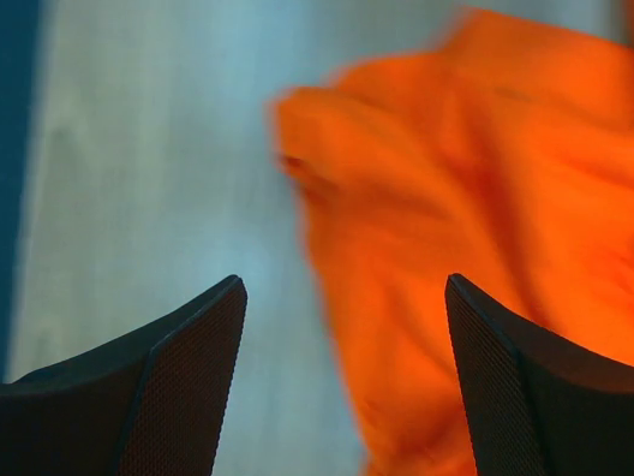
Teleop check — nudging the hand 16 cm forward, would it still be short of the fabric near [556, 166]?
No
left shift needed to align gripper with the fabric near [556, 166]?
No
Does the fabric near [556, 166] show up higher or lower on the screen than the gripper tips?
Higher
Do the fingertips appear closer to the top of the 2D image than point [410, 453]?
Yes
